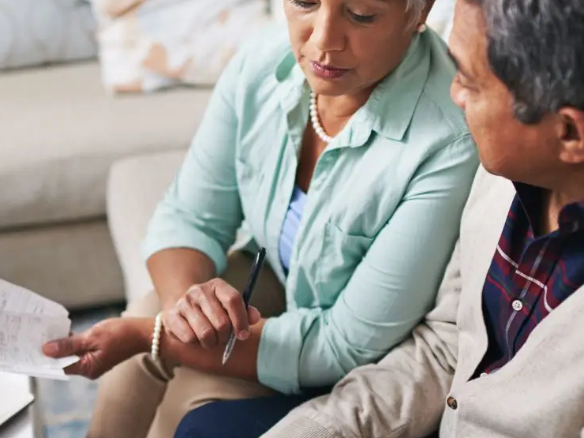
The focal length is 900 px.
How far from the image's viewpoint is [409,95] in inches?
48.4

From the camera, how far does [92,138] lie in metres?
2.12

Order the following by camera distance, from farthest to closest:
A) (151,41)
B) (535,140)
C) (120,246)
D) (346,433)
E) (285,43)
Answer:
(151,41)
(120,246)
(285,43)
(346,433)
(535,140)

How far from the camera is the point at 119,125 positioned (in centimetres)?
217

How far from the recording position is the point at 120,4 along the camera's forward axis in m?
2.37

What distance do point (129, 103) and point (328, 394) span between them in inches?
50.3

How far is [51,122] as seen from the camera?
218 centimetres

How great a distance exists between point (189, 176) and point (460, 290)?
1.72 feet

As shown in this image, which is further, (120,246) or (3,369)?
(120,246)

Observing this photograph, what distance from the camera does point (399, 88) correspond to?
1.24 metres

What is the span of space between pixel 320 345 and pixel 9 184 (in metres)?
1.06

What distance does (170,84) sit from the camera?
236 centimetres

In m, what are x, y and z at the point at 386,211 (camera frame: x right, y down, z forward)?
(0.13, -0.01, 1.23)

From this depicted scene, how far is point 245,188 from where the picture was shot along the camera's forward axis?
1449mm

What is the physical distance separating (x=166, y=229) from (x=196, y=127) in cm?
75

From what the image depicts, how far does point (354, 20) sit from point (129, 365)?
0.63 metres

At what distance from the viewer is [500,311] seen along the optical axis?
105cm

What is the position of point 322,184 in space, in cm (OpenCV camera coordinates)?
(4, -5, 128)

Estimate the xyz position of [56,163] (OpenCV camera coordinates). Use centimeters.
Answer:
(-55, -13, 207)

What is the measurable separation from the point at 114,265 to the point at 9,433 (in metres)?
0.99

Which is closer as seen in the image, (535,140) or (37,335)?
(535,140)

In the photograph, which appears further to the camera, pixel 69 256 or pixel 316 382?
pixel 69 256

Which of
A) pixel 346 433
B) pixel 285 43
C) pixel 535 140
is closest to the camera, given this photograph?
pixel 535 140
